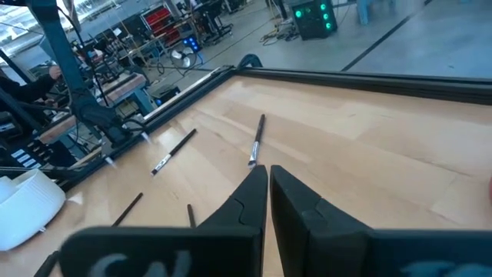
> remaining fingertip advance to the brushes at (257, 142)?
27.6 cm
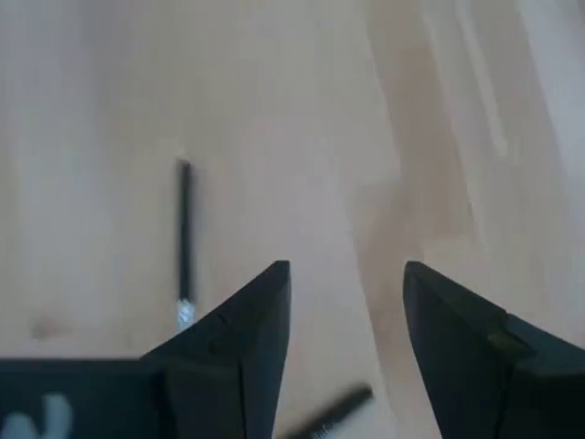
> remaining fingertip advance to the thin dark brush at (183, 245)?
11.7 cm
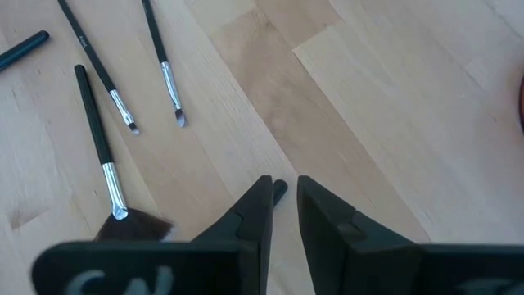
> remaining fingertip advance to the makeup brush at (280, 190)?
5.7 cm
